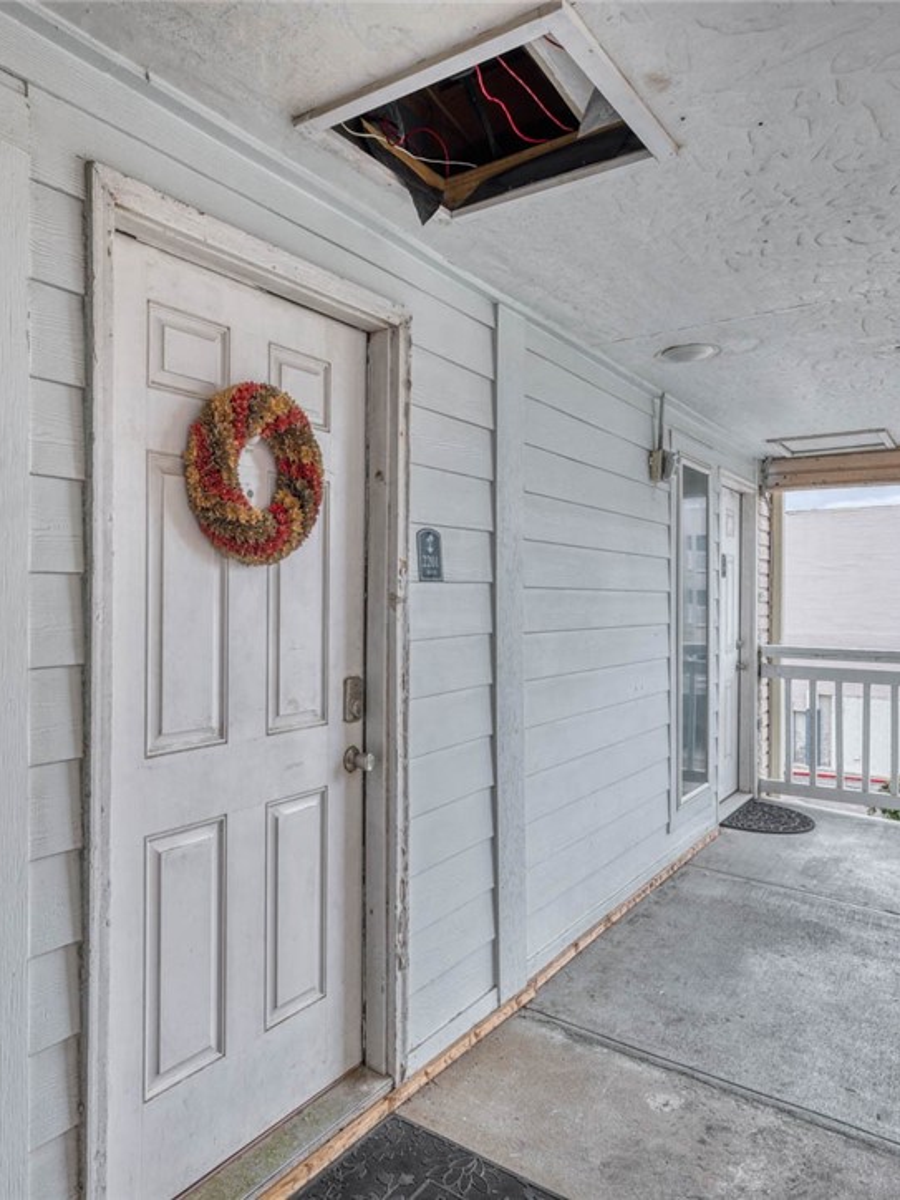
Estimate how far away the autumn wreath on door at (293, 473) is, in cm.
176.7
